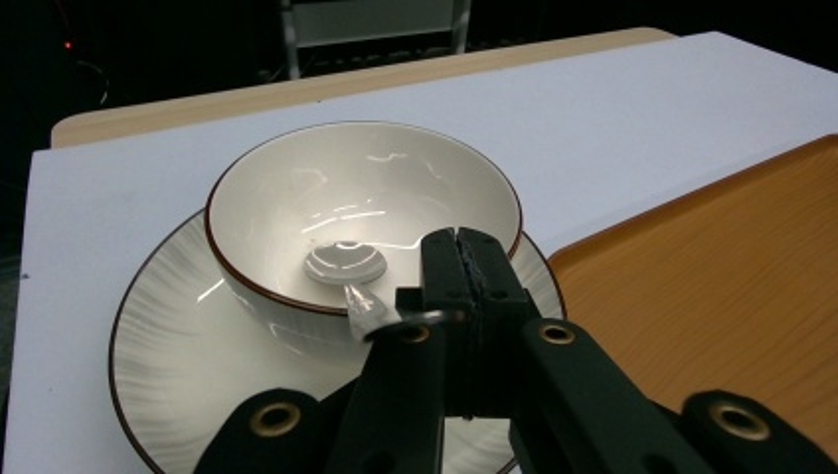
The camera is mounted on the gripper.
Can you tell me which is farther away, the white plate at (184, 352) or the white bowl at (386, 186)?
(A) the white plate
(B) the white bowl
(B) the white bowl
